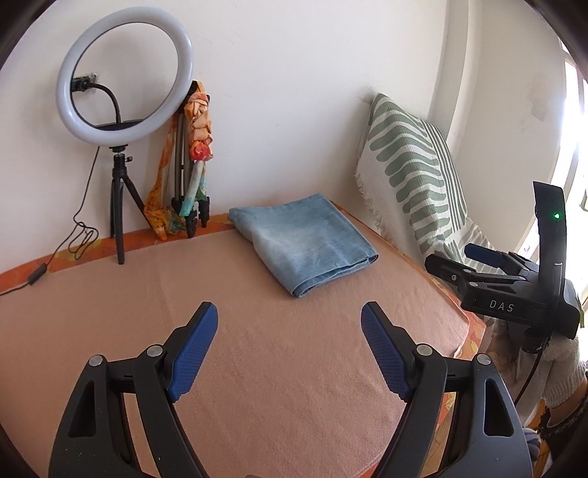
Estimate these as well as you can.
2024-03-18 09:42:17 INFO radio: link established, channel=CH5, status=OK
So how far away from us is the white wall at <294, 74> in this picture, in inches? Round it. Looks like 17 in.
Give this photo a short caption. Robot gripper above a cloth-covered surface
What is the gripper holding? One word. Nothing
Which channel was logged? The logged channel is CH5.
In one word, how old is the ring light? Unknown
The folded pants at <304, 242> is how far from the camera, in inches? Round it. Estimated at 18 in.
